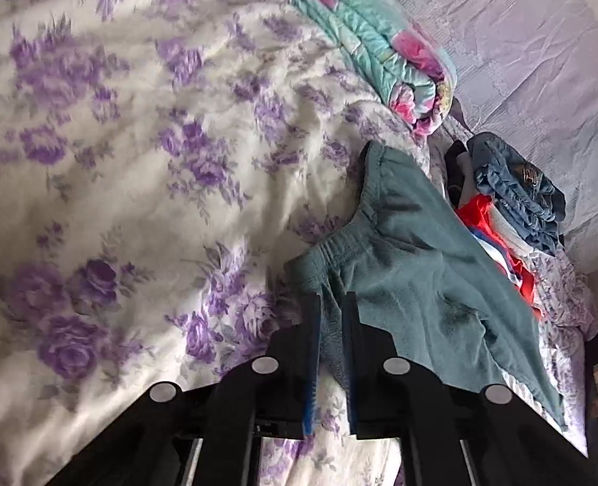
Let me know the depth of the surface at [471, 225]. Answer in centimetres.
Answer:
44.9 centimetres
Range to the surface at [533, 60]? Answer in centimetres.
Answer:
60.2 centimetres
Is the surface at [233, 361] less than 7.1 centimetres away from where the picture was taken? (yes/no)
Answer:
no
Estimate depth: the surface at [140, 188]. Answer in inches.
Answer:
4.9 inches
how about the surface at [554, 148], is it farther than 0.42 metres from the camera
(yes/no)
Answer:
yes
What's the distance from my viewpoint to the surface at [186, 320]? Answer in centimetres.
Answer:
11.5 centimetres
